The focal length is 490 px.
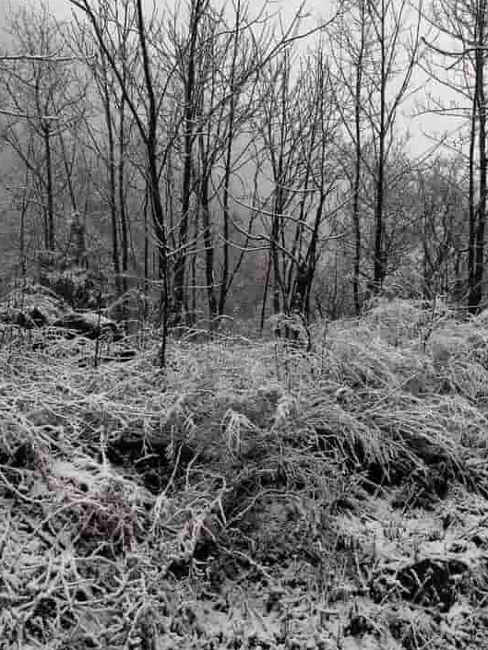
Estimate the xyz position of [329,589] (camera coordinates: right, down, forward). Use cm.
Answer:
(41, 125, 234)

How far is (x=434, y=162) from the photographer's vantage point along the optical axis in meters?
12.8

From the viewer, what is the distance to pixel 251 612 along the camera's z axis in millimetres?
2221

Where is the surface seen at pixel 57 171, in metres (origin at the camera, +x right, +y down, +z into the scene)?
(-6.12, -5.04, 16.04)

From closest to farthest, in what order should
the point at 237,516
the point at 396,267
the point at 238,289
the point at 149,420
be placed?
the point at 237,516
the point at 149,420
the point at 396,267
the point at 238,289

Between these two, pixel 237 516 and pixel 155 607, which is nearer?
pixel 155 607

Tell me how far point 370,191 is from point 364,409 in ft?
38.4

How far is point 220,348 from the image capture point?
141 inches

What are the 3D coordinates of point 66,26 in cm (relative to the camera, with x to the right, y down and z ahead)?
(-377, -636, 1029)

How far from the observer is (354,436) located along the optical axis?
2.97 meters

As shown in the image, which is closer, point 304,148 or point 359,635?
point 359,635

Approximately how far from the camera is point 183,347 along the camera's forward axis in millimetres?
4249

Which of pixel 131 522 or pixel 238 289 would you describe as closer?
pixel 131 522

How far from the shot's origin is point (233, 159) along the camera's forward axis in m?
9.07

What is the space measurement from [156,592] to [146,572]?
0.32 ft

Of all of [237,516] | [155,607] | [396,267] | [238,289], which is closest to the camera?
[155,607]

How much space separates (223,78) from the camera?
6.52 meters

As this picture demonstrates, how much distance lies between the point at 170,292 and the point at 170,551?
260 centimetres

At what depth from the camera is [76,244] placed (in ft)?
31.7

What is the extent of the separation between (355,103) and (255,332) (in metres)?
6.39

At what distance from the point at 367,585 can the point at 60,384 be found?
2003 mm

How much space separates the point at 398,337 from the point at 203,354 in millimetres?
1872

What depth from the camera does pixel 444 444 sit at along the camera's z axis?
2933mm
